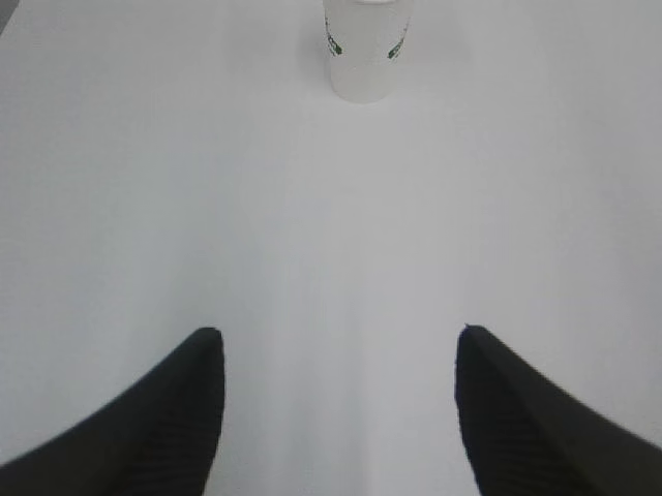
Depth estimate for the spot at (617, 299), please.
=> about 375 mm
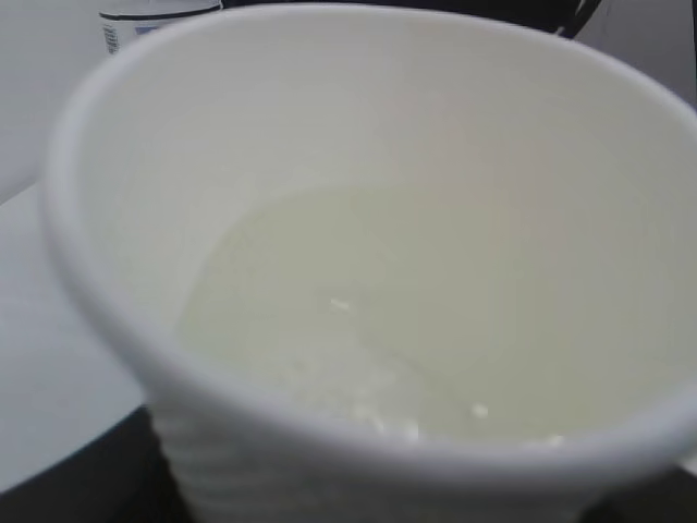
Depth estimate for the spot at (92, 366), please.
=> about 343 mm
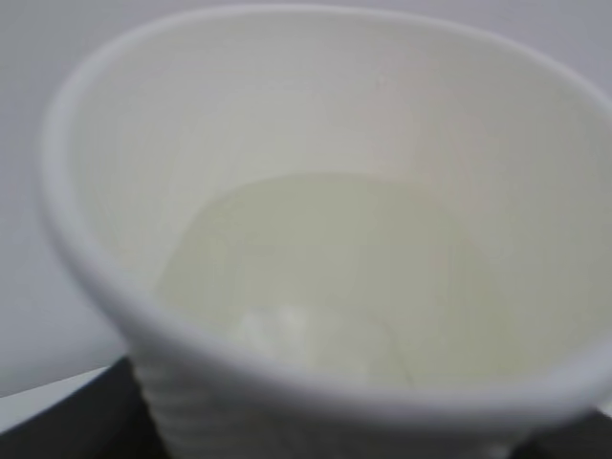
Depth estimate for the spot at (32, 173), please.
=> about 282 mm
